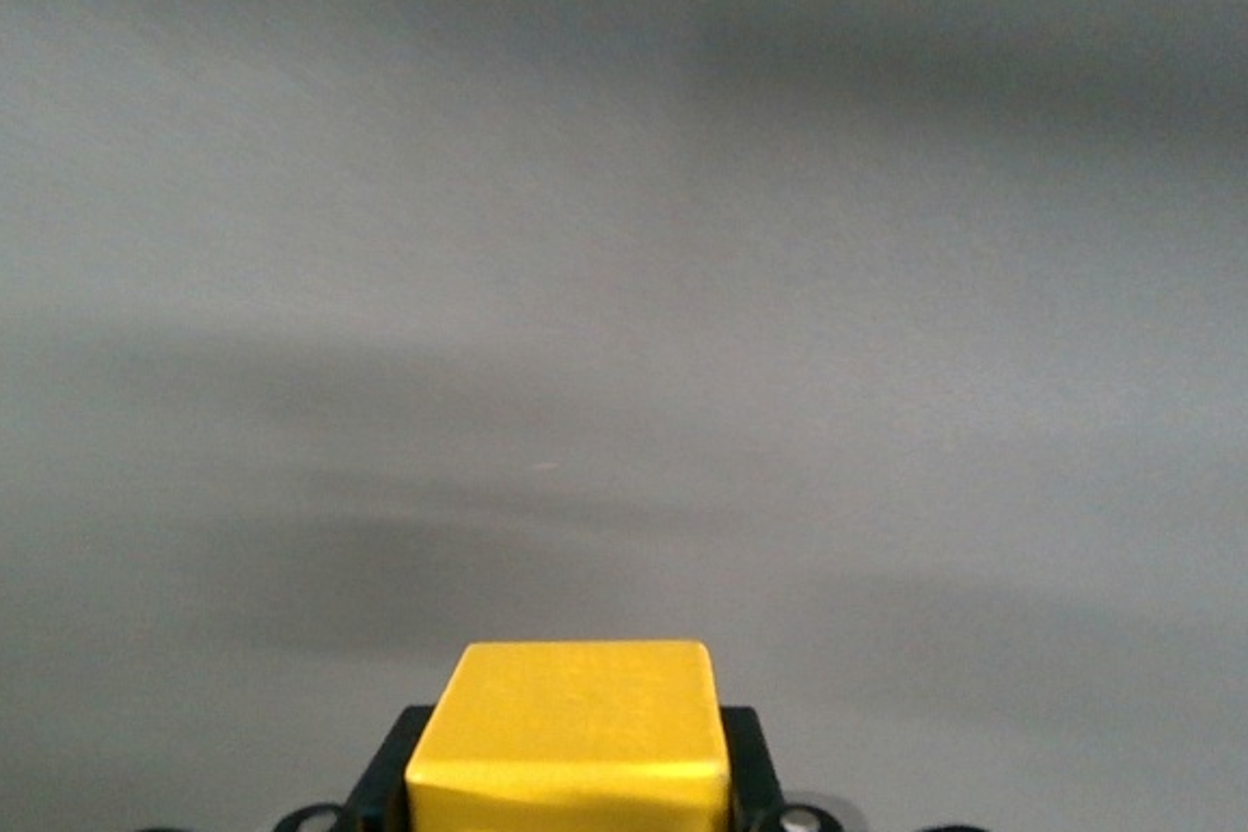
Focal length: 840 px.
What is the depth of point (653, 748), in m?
0.127
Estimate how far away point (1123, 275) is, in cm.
29.6
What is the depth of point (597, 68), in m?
0.282
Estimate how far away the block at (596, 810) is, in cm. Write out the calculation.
Actual span ≈ 4.7 cm
Edges: (411, 810), (728, 810)
Span in the image = 728 − 411 = 317 px
Distance = focal length × actual span ÷ span in the image = 840 × 4.7 ÷ 317 = 12.5 cm
